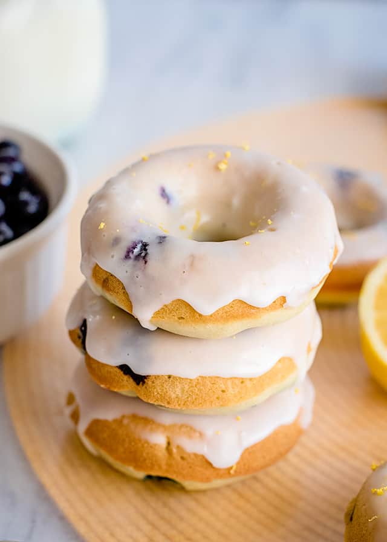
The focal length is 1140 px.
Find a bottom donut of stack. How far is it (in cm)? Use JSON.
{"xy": [187, 435], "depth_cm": 35.6}
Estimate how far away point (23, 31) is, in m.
0.484
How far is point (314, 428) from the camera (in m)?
0.396
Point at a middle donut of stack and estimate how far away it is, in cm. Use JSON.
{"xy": [191, 357], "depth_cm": 34.1}
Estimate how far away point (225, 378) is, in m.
0.342
